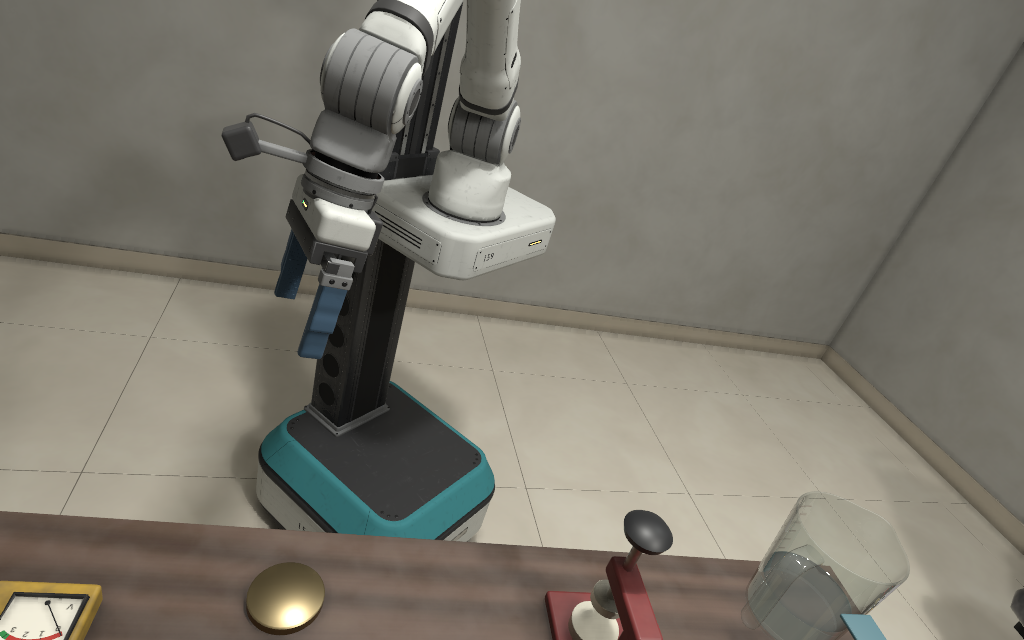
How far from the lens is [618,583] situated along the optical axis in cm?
55.1

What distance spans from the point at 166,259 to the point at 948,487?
10.875ft

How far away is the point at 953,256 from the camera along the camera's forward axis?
270.9cm

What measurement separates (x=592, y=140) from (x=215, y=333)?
5.182ft

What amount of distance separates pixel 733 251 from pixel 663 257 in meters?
0.349

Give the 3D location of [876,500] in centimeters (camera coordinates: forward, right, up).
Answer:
(235.3, 141.6, -70.1)

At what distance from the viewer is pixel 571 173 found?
96.53 inches

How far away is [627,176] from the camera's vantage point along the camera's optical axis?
8.231ft

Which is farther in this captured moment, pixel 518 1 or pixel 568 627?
pixel 518 1

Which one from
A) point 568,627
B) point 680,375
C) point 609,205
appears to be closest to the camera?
point 568,627

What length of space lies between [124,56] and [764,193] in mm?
2490

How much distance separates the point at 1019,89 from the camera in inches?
99.56

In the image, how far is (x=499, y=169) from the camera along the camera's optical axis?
3.638ft

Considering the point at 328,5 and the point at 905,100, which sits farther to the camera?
the point at 905,100

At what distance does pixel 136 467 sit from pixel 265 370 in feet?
1.720

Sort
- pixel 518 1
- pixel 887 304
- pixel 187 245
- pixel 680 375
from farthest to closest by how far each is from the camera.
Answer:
pixel 887 304, pixel 680 375, pixel 187 245, pixel 518 1

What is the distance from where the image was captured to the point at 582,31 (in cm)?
216.4

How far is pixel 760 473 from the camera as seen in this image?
2.297m

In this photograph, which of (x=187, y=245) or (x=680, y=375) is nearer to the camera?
(x=187, y=245)

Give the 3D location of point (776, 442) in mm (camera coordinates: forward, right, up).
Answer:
(2508, 1095, -507)

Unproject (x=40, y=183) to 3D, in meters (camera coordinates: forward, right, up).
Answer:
(2.080, -1.620, 0.469)

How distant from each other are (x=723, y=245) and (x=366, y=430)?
194.5 cm

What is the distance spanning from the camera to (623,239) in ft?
8.764
